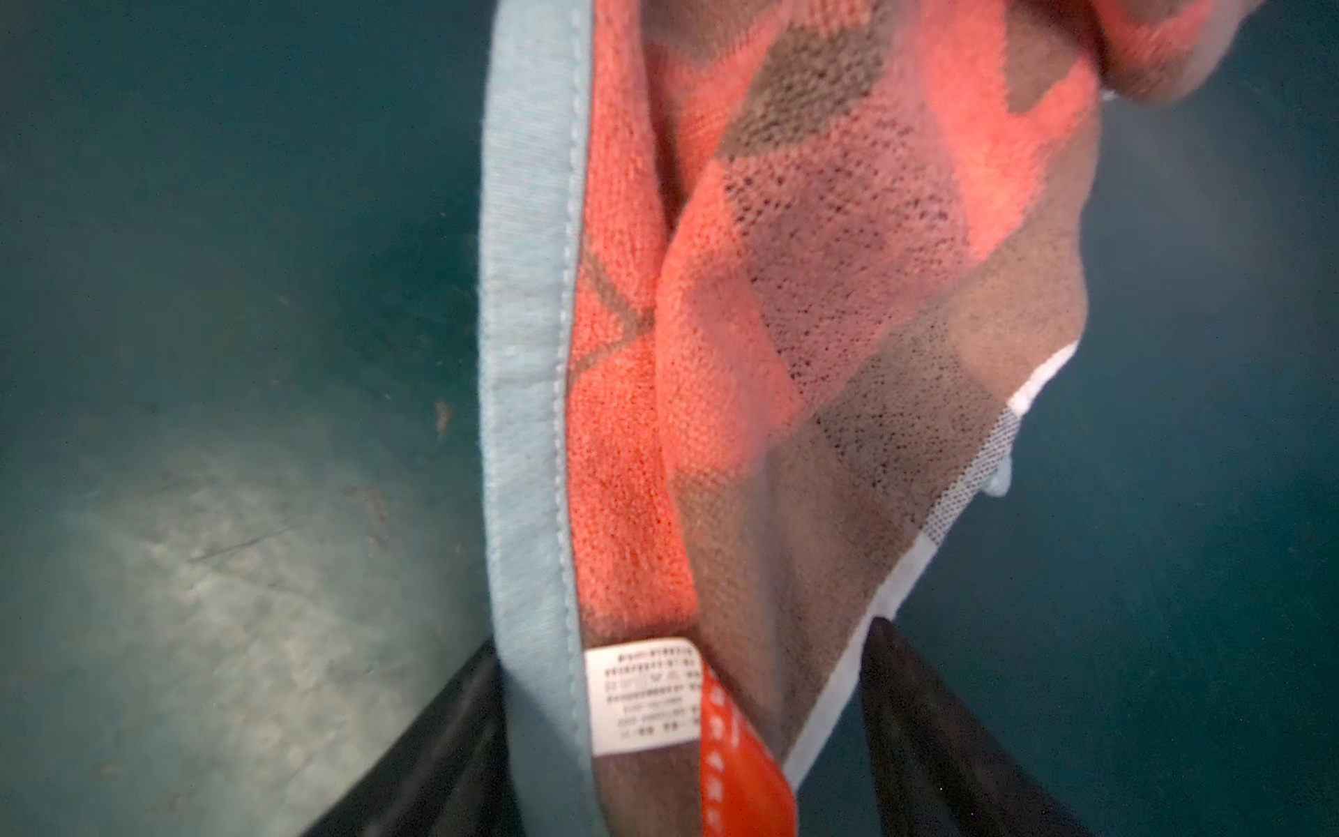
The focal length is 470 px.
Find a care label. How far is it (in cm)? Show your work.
Position in the image: (644, 678)
Edge pixels: (589, 702), (702, 688)
Apparent span = √((702 - 589)² + (702 - 688)²) = 114 px
True span ≈ 2.0 cm
Distance from the camera = focal length · true span / apparent span = 470 · 2.0 / 114 = 8.2 cm
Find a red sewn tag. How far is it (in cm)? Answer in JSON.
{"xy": [746, 789], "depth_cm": 7.8}
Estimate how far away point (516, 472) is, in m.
0.081
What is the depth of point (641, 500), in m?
0.087
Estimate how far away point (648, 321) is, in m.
0.085
